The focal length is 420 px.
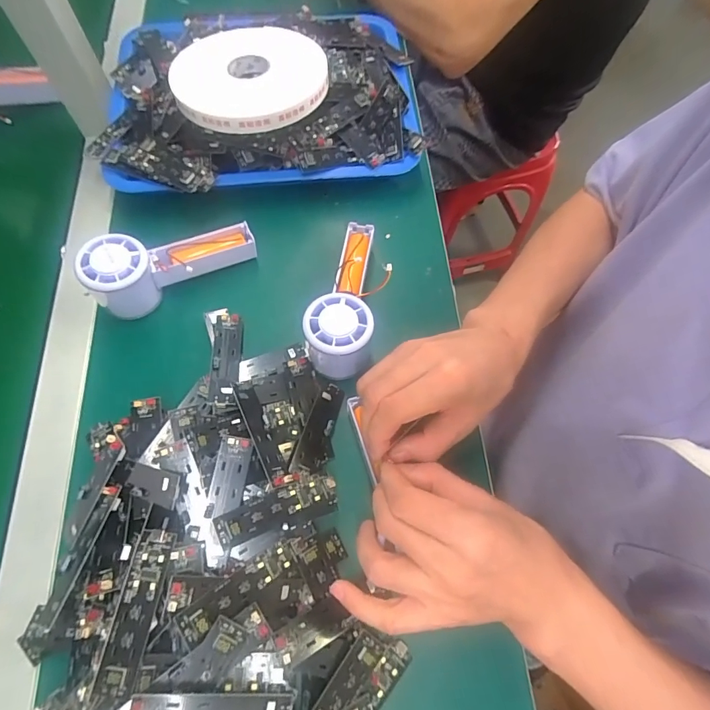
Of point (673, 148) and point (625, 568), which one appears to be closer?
point (673, 148)

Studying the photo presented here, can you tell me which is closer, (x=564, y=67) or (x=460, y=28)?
(x=460, y=28)

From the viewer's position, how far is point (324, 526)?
340 millimetres

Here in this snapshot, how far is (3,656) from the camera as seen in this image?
12.14 inches

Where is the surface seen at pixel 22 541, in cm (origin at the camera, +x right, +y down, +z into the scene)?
(-26.5, 14.9, 33.7)

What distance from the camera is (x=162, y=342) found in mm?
407

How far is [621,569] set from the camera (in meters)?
0.347

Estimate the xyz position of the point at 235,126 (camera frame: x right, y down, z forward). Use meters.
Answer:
(-0.110, -0.211, 0.390)

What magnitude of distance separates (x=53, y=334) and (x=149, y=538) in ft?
0.714

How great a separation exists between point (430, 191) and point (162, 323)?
1.028 ft

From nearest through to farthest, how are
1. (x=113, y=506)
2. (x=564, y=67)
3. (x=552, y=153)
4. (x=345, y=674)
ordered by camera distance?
(x=345, y=674) < (x=113, y=506) < (x=564, y=67) < (x=552, y=153)

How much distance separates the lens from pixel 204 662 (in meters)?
0.259

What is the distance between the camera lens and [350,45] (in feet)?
1.676

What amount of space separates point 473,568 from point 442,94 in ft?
2.738

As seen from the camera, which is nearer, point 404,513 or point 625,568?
point 404,513

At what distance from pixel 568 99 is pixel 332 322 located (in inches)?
29.05

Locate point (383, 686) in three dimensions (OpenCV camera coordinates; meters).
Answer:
(0.020, 0.232, 0.296)

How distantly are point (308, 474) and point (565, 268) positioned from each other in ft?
0.923

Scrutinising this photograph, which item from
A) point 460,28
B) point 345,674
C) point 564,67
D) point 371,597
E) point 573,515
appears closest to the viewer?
point 371,597

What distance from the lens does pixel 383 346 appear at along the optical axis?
391 millimetres

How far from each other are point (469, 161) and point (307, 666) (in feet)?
2.704

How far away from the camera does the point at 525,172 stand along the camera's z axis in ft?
3.103

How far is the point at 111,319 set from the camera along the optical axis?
15.22 inches
